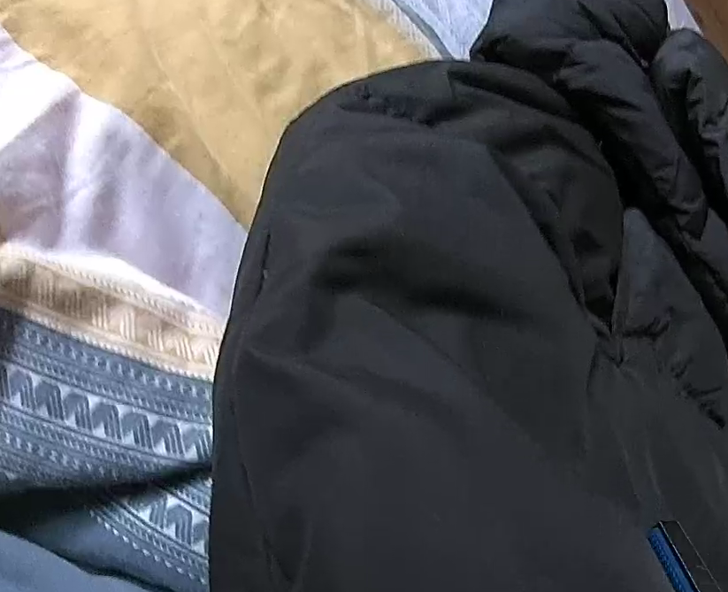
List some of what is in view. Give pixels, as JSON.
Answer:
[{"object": "striped duvet", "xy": [39, 156]}, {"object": "black puffer jacket", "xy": [482, 447]}]

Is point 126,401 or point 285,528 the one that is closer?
point 285,528

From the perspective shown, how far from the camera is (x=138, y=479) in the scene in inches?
4.48

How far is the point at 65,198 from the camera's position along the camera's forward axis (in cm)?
13.5

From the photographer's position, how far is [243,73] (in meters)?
0.19

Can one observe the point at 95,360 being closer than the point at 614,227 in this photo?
Yes

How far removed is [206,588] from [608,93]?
290mm

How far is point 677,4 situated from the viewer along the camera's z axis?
1345 millimetres

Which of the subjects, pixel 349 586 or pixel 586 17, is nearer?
pixel 349 586

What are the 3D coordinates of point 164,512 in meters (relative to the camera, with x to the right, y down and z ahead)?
(-0.049, 0.047, 0.114)

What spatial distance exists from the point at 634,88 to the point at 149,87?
0.25 metres

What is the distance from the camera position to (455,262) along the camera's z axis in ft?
0.40

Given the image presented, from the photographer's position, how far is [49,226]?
0.13 m

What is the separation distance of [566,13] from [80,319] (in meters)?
0.31

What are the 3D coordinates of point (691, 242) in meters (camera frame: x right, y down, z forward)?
(0.181, -0.037, 0.268)

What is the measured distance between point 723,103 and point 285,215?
0.31 m

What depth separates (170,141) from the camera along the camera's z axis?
0.15 m

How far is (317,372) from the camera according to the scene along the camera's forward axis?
3.90 inches
